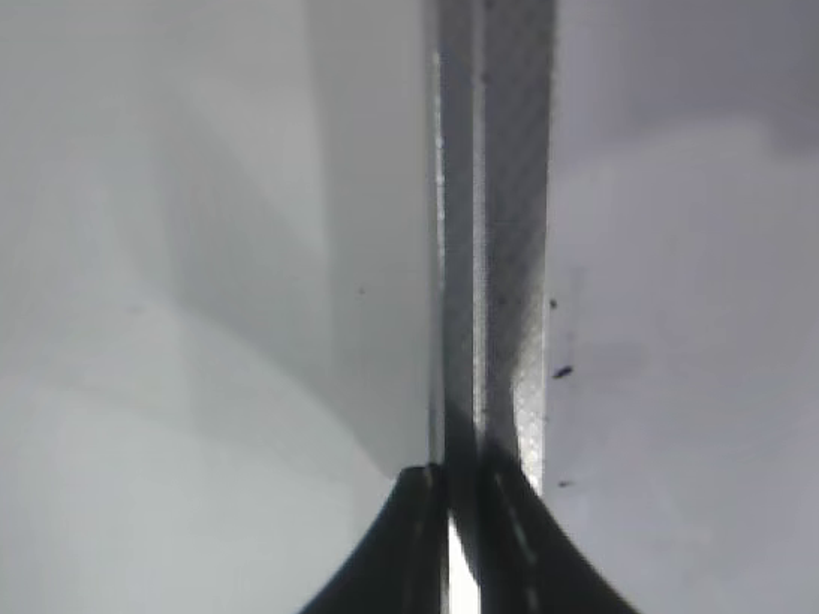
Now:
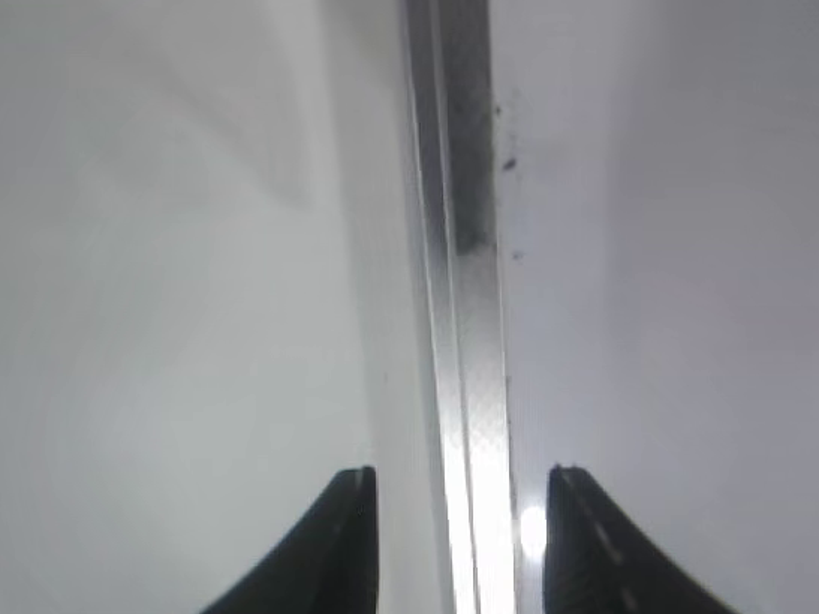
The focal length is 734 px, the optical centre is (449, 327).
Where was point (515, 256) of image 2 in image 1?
[562, 484]
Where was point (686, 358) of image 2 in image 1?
[773, 597]
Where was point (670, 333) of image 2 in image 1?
[755, 568]
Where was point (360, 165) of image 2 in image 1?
[364, 363]
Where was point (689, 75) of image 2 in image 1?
[809, 266]
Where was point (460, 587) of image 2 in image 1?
out of view
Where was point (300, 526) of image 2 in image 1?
on the gripper
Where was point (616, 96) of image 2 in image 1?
[710, 290]
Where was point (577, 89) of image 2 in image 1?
[660, 280]
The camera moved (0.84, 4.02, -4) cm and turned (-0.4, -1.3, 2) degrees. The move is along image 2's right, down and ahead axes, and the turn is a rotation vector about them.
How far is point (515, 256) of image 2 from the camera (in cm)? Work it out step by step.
In image 1: (562, 484)
Lens distortion: small
With the camera's turn undone = (562, 484) rotated by (0.4, 1.3, -2) degrees = (584, 475)
Shift in y = 475 - 256 = 219 px
Pixels from centre = 475 - 327 = 148 px
Depth = (focal length · move down - pixels from centre · move ahead) / shift = (734 · 4.02 - 148 · (-4)) / 219 = (2950.68 - (-592)) / 219 = 3542.68 / 219 = 16.2 cm
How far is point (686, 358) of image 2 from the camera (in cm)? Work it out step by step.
In image 1: (773, 597)
Lens distortion: small
With the camera's turn undone = (773, 597) rotated by (0.4, 1.3, -2) degrees = (802, 582)
Shift in y = 582 - 358 = 224 px
Pixels from centre = 582 - 327 = 255 px
Depth = (focal length · move down - pixels from centre · move ahead) / shift = (734 · 4.02 - 255 · (-4)) / 224 = (2950.68 - (-1020)) / 224 = 3970.68 / 224 = 17.7 cm
